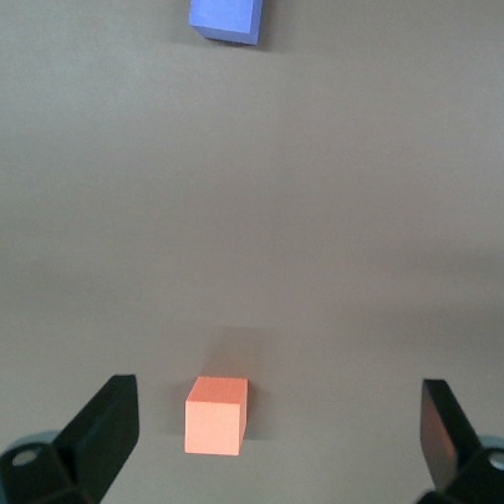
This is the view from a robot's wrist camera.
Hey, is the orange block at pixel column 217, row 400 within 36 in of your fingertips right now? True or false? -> true
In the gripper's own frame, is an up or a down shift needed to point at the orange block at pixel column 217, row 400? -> down
